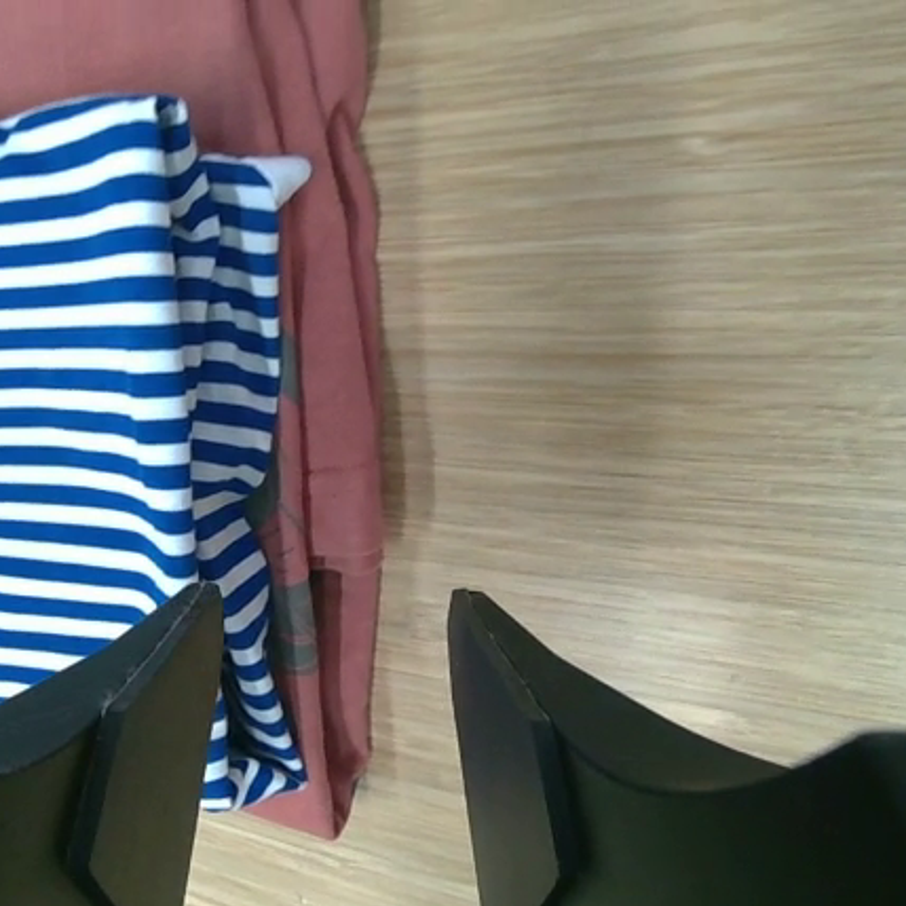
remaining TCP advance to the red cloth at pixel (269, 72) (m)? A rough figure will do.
0.11
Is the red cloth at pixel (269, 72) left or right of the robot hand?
left
